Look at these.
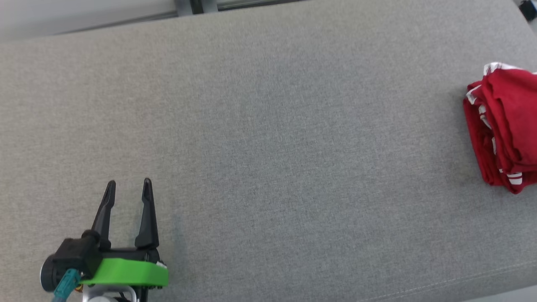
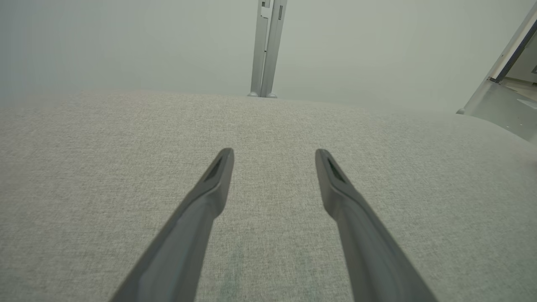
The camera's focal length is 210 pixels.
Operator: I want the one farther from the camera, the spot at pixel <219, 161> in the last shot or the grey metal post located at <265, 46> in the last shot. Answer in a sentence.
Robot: Between the spot at pixel <219, 161> in the last shot and the grey metal post located at <265, 46> in the last shot, the more distant from the lens is the grey metal post located at <265, 46> in the last shot.
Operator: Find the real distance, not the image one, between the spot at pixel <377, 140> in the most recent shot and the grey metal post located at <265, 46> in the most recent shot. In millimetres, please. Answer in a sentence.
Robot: The distance from the spot at pixel <377, 140> in the most recent shot to the grey metal post located at <265, 46> in the most recent shot is 465 mm.
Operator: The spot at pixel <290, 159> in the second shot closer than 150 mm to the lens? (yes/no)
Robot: No.
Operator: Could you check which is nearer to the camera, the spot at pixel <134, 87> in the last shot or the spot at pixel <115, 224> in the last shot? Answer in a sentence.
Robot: Of the spot at pixel <115, 224> in the last shot and the spot at pixel <134, 87> in the last shot, the one nearer the lens is the spot at pixel <115, 224> in the last shot.
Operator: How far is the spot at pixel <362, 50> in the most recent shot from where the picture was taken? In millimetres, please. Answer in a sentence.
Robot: The picture puts the spot at pixel <362, 50> in the most recent shot at a depth of 675 mm.
